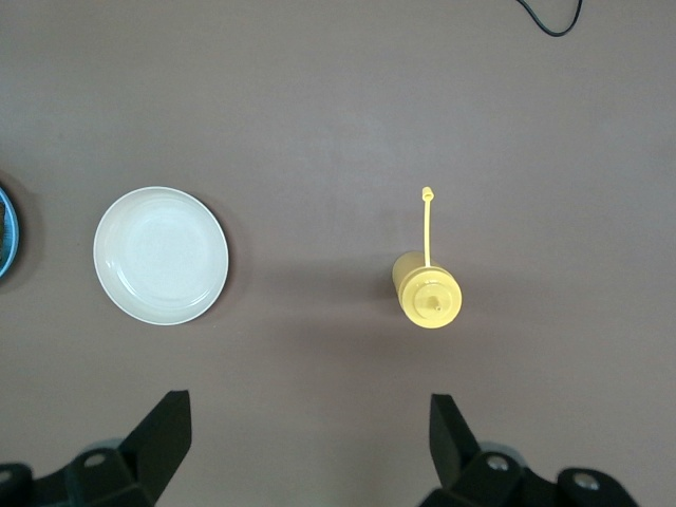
### Give the position of the yellow squeeze bottle in the camera frame (x right, y forward, z up), in m.
[0.090, 0.411, -0.041]

